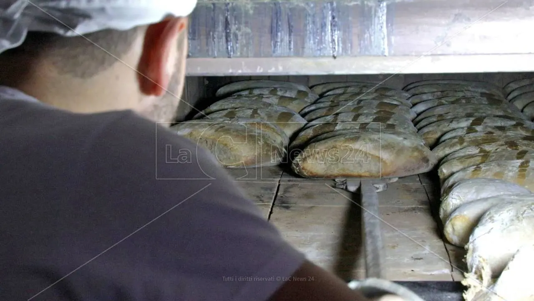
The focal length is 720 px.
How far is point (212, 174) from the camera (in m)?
1.154
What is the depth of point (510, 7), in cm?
148.3
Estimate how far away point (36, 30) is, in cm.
118.9
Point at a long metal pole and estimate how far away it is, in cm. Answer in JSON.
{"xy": [371, 230], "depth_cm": 171.4}
